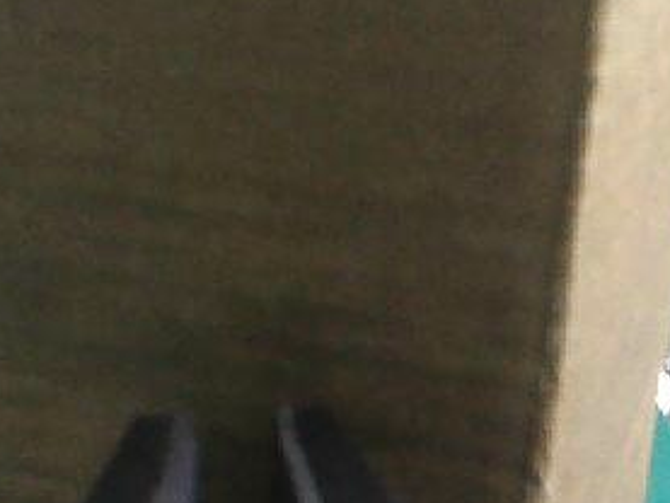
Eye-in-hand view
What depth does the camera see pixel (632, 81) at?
12 centimetres
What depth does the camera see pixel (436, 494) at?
12 centimetres
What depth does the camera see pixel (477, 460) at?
12 centimetres
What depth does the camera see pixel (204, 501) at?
13 centimetres
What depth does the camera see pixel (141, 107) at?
11 centimetres
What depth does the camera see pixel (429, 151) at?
11 centimetres
